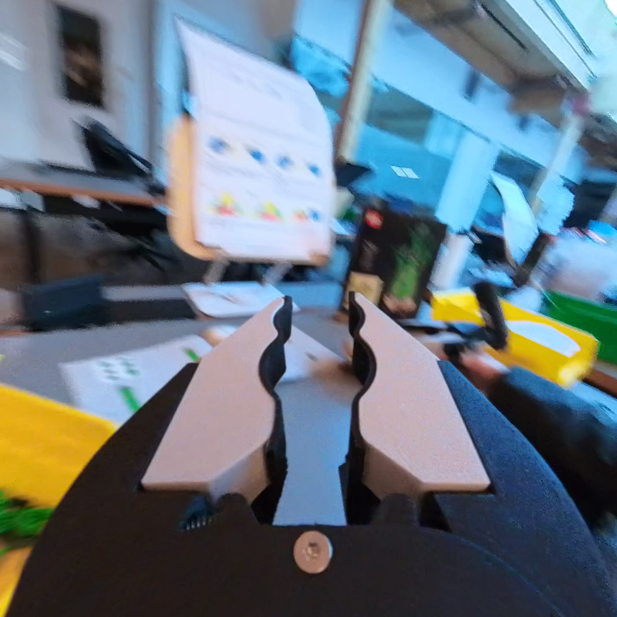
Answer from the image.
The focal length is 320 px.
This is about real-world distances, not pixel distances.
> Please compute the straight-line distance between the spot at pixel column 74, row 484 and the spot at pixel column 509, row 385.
Going straight from the spot at pixel column 74, row 484 to the spot at pixel column 509, row 385 covers 51.3 cm.
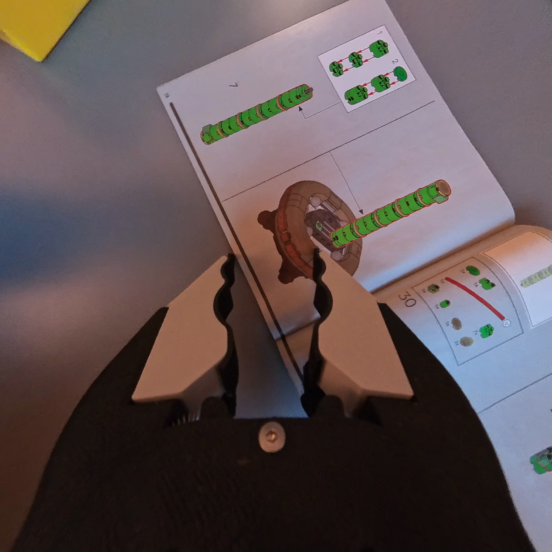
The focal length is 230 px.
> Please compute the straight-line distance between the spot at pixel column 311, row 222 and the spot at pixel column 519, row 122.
Going straight from the spot at pixel column 311, row 222 to the spot at pixel column 519, row 122 covers 16.1 cm.
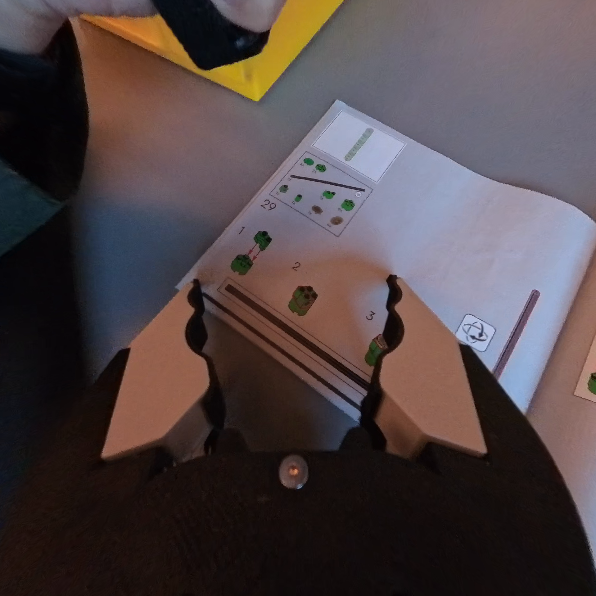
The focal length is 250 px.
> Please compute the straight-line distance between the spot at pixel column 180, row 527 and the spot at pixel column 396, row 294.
Going straight from the spot at pixel column 180, row 527 to the spot at pixel column 396, row 294 covers 10.7 cm.
